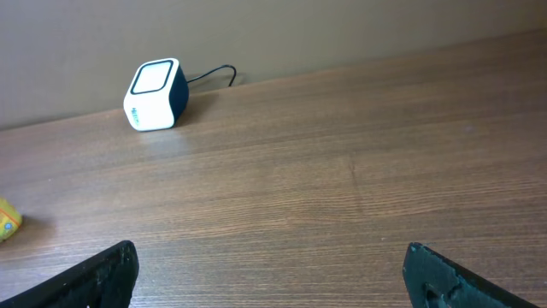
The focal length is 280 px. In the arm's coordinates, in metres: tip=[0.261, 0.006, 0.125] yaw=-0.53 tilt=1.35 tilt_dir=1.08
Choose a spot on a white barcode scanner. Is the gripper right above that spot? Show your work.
White barcode scanner: pixel (156, 97)
Spot straight below the gripper: below the picture
Offset right in the picture ≈ -0.214 m
Offset up in the picture ≈ 0.374 m
Picture right, in the arm's axes = (cos(yaw), sin(yaw)) = (cos(-0.53), sin(-0.53)) = (0.863, -0.506)
Picture up, in the arm's axes = (-sin(yaw), cos(yaw)) = (0.506, 0.863)
Move = offset right * picture right + offset up * picture up = -0.214 * (0.863, -0.506) + 0.374 * (0.506, 0.863) = (0.005, 0.431) m
Goal = tip + move = (0.261, 0.006) + (0.005, 0.431) = (0.266, 0.437) m
Distance to move = sqrt(0.005^2 + 0.431^2) = 0.431 m
Lined up (within 0.02 m)? 0.431 >= 0.02, so no
